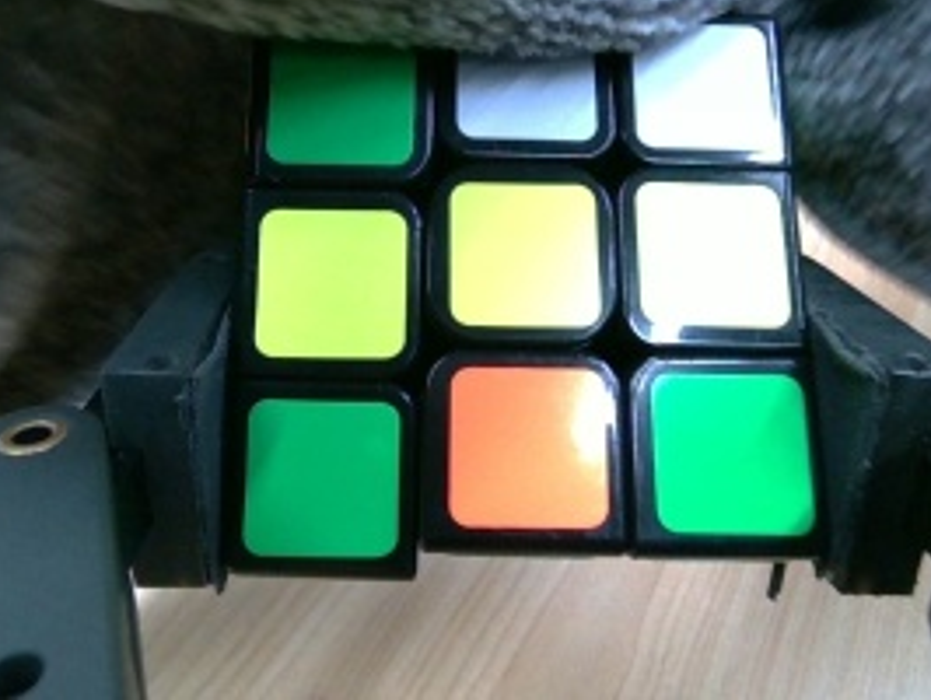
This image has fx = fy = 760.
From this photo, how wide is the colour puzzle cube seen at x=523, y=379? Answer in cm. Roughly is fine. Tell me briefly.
Maybe 6 cm.
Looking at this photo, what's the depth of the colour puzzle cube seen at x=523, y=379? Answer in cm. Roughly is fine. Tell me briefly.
8 cm, roughly.
